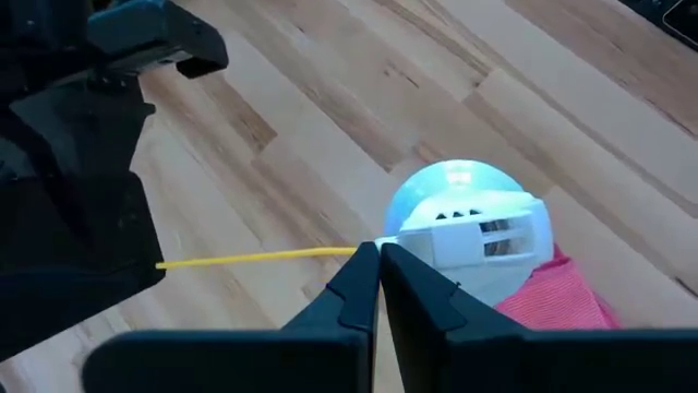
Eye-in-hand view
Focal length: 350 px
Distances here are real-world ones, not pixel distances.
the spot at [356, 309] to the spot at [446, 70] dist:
29.7 centimetres.
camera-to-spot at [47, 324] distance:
16.8 centimetres.
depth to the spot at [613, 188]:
27.8 centimetres.
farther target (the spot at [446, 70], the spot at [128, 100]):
The spot at [446, 70].
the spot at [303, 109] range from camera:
34.7 centimetres.
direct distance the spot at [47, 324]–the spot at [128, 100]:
11.8 centimetres.
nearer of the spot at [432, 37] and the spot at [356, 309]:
The spot at [356, 309].
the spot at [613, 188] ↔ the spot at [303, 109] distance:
27.6 centimetres.
